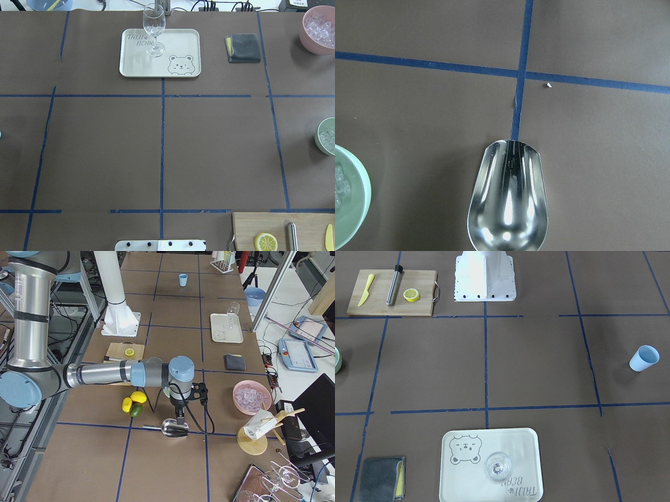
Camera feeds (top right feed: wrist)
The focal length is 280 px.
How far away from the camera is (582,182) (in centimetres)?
37.7

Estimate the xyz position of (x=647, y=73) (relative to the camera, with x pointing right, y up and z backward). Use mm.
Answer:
(199, 71, -382)

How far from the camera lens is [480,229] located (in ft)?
1.149

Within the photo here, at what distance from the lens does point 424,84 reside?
1.224 feet

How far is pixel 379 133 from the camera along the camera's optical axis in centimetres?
37.1

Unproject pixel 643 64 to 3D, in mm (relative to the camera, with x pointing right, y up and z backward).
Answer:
(193, 84, -382)

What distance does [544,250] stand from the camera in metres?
0.373

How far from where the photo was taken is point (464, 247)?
371 millimetres

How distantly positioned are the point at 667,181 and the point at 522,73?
24.7 cm

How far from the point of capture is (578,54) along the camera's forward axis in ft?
1.245

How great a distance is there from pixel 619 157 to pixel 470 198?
0.685ft

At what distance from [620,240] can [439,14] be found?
393 millimetres

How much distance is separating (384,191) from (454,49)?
0.704 ft

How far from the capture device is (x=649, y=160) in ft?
1.246

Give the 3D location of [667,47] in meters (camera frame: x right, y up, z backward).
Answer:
(0.227, 0.108, -0.383)

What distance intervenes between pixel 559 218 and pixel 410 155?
21.9 centimetres

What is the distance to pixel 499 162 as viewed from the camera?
0.363 m

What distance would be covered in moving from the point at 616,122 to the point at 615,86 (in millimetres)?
49
